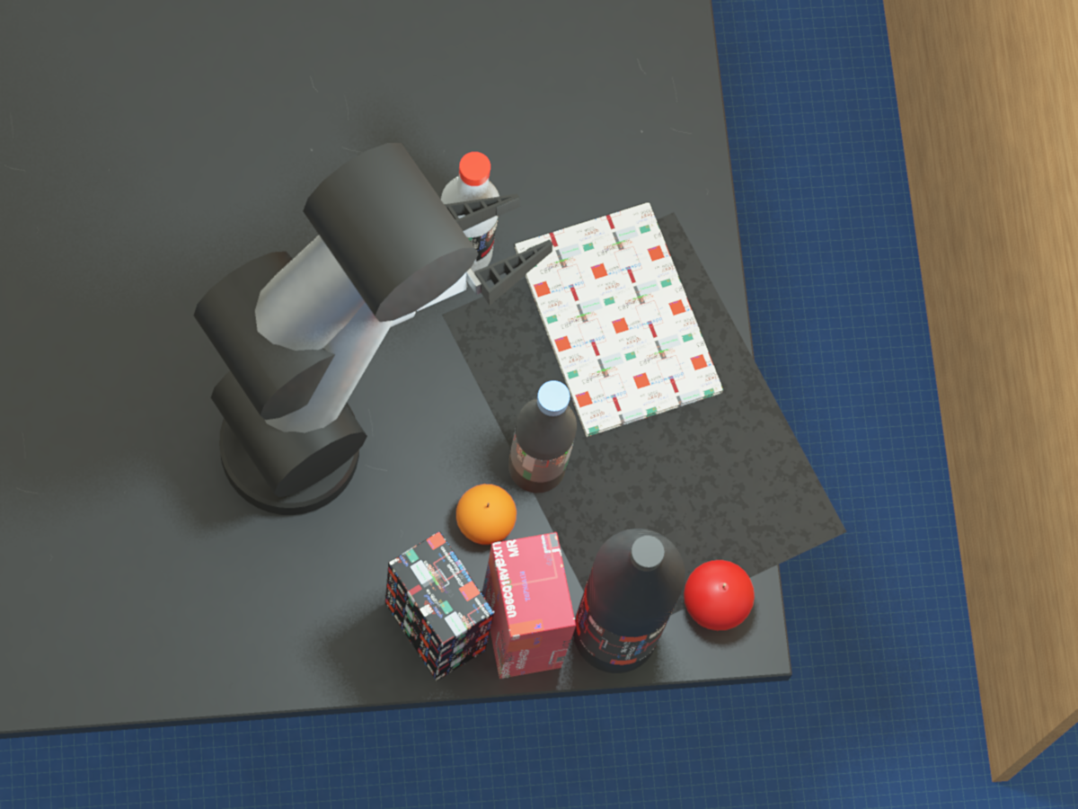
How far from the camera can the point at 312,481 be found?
2.938 meters

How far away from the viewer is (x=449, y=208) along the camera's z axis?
2.848 metres

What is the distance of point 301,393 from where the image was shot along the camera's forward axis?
2764mm

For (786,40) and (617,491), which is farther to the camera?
(786,40)

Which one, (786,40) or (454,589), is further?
(786,40)

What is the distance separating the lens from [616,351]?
306.9cm

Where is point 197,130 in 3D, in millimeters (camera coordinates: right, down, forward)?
(-367, -293, 3124)

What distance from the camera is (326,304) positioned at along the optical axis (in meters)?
2.646

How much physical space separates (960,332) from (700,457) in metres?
0.733

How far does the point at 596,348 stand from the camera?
3.068m

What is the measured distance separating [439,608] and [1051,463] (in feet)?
2.733

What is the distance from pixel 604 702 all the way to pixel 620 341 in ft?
2.388

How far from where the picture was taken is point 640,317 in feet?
10.113

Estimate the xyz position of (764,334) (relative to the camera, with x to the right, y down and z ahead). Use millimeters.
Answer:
(296, -91, 3821)

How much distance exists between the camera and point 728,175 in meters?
3.152

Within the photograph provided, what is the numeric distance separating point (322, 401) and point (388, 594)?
0.784 feet

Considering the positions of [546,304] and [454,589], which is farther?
[546,304]
